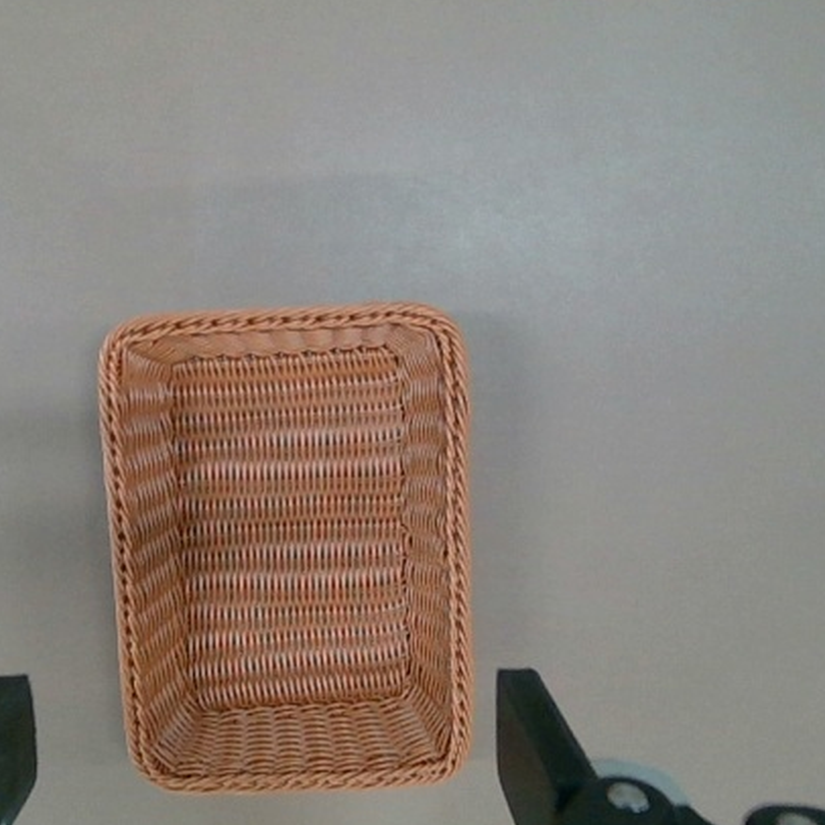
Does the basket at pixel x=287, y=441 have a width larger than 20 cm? yes
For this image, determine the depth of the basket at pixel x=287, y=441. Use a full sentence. The distance from the camera to the basket at pixel x=287, y=441 is 58.1 cm.
